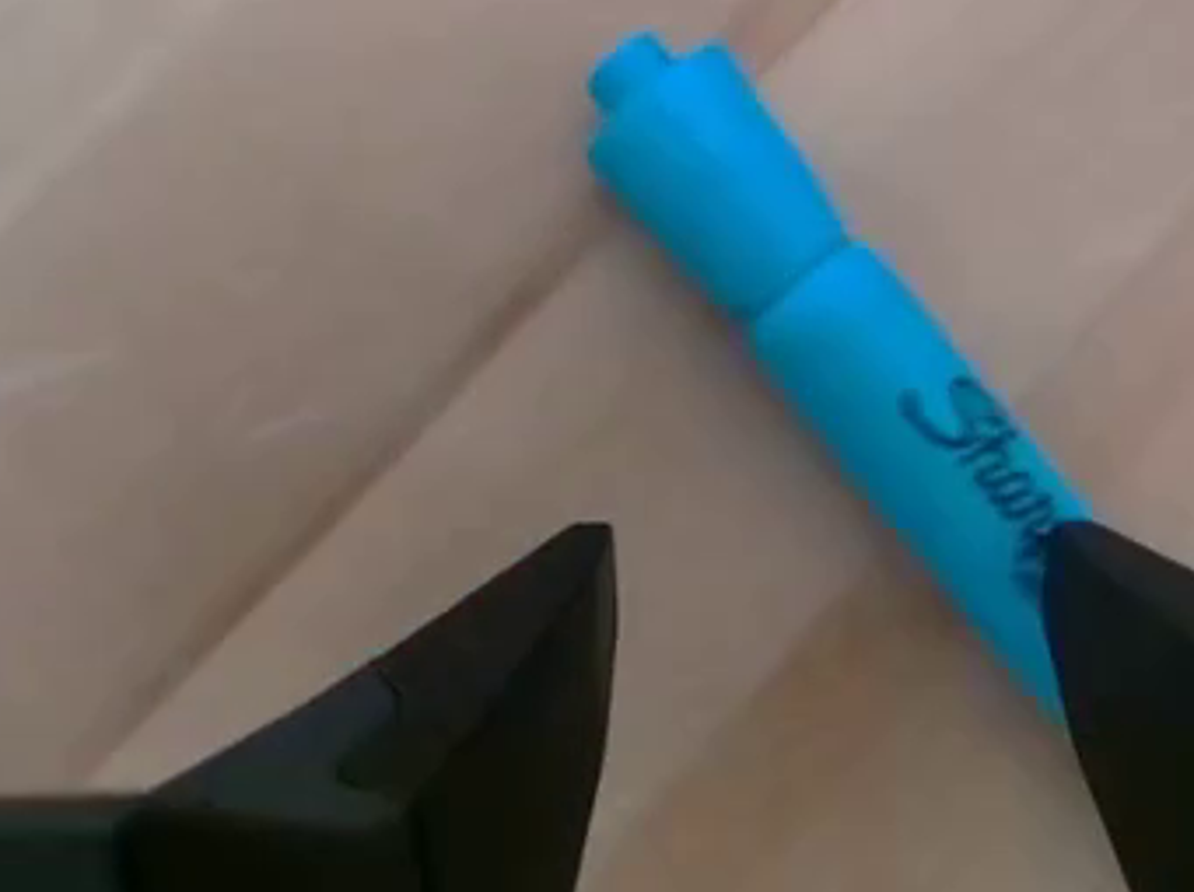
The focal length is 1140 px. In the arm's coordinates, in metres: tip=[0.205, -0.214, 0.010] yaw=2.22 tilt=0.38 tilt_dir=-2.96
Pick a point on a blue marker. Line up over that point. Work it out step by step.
Blue marker: pixel (800, 320)
Spot straight below the gripper: (803, 557)
Offset right in the image: about -0.003 m
Offset up in the image: about 0.025 m
Image right, in the arm's axes = (cos(yaw), sin(yaw)) = (cos(2.22), sin(2.22)) = (-0.605, 0.797)
Image up, in the arm's axes = (-sin(yaw), cos(yaw)) = (-0.797, -0.605)
Move = offset right * image right + offset up * image up = -0.003 * (-0.605, 0.797) + 0.025 * (-0.797, -0.605) = (-0.018, -0.018) m
Target = tip + move = (0.205, -0.214) + (-0.018, -0.018) = (0.187, -0.232) m
Distance to move = sqrt((-0.018)^2 + (-0.018)^2) = 0.025 m
Lined up before moving (within 0.02 m)? 0.025 >= 0.02, so no
